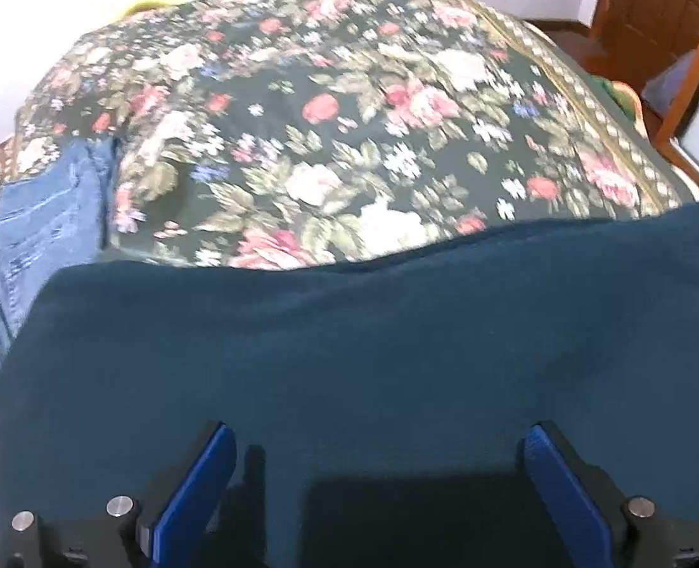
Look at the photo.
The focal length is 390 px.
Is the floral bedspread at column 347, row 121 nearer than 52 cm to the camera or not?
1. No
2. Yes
2.
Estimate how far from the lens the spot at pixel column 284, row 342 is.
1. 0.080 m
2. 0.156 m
2.
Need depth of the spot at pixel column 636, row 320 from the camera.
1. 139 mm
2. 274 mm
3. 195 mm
1.
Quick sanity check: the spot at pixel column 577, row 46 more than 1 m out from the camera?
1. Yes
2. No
1.
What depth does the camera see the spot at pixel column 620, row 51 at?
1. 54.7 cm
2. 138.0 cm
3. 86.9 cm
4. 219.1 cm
2.
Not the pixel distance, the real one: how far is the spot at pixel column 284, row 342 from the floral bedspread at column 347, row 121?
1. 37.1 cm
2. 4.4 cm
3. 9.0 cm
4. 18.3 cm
4.
